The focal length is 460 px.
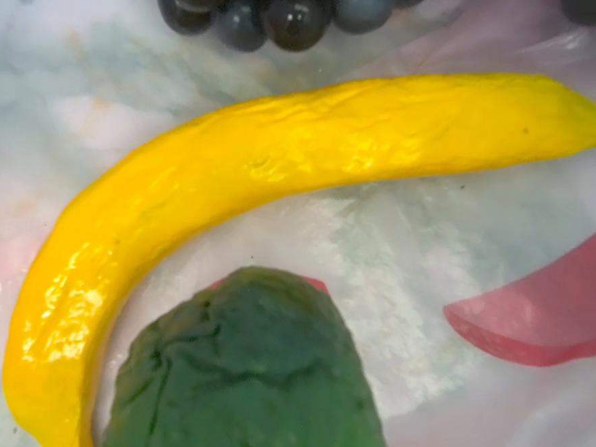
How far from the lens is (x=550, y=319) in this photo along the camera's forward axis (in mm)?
153

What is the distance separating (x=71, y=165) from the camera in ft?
0.460

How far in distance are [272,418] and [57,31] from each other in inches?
5.39

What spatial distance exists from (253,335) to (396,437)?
0.088 metres

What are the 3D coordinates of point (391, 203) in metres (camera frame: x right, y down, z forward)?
(0.028, -0.006, 0.150)

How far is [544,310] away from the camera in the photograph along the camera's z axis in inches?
6.03

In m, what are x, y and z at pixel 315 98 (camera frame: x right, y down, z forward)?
(0.004, -0.031, 0.122)

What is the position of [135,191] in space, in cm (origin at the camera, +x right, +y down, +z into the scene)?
(-4.3, -0.8, 11.4)

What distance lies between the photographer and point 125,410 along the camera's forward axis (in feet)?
0.246

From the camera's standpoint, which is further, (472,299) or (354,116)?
(472,299)

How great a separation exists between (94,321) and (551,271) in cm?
13.6

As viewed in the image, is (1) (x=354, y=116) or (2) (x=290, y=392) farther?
(1) (x=354, y=116)

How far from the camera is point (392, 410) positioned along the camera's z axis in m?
0.147

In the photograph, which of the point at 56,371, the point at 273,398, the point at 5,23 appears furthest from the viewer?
the point at 5,23

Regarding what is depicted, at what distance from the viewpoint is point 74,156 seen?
0.461ft

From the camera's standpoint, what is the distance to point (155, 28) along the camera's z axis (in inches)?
5.72

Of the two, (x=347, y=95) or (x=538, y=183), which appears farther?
(x=538, y=183)

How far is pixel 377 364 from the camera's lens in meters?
0.147

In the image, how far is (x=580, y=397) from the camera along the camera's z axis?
0.153 m

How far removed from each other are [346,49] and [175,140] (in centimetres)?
6.7

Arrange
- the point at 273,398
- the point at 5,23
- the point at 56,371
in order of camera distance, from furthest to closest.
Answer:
the point at 5,23, the point at 56,371, the point at 273,398

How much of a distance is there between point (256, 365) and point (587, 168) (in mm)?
130
